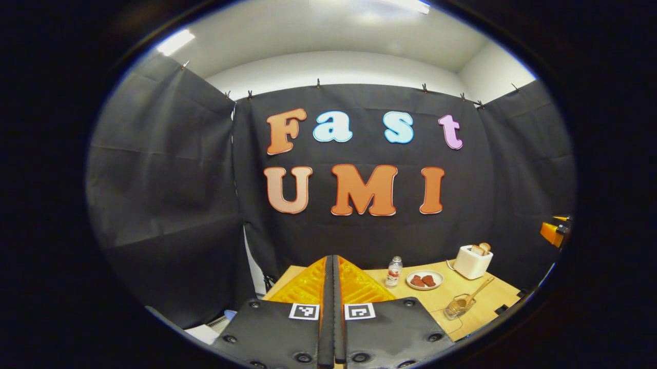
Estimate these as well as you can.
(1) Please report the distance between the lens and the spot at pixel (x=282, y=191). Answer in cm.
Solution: 95.2
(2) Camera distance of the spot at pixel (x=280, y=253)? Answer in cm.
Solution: 102.9
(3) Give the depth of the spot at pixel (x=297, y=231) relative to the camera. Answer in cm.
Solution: 94.1
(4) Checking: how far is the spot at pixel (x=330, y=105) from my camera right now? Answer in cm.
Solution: 92.5
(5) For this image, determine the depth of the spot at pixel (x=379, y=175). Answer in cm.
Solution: 86.1
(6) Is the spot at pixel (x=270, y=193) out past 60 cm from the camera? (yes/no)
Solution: Yes
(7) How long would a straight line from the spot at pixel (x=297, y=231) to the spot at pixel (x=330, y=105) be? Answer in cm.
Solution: 91.1
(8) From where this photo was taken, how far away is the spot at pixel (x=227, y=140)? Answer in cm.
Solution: 93.4
